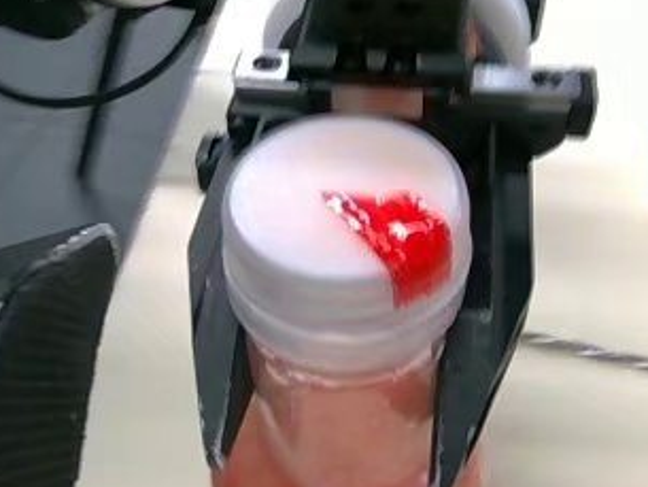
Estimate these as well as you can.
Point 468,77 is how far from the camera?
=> ~162mm
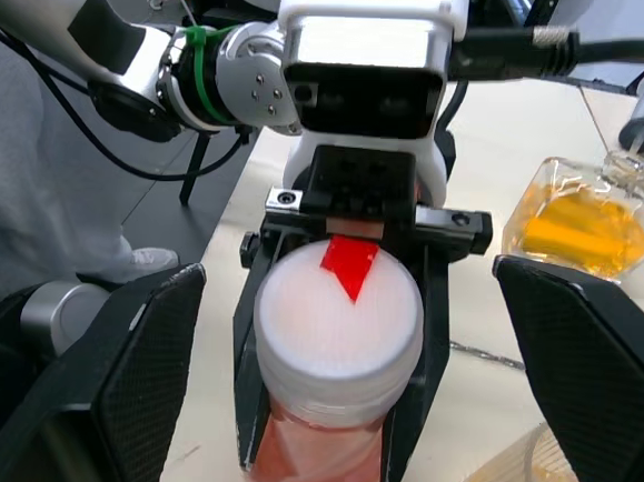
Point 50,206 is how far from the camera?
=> ~745mm
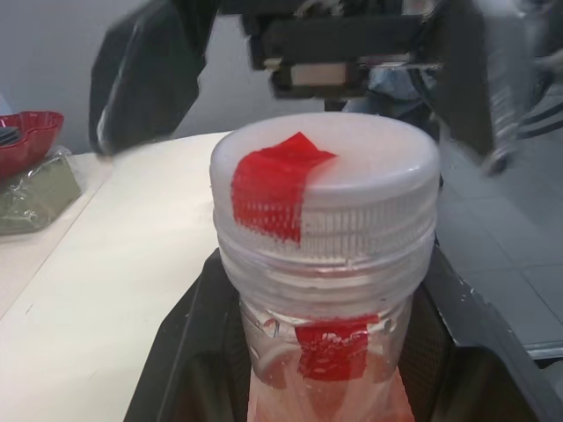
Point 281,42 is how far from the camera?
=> ~115mm
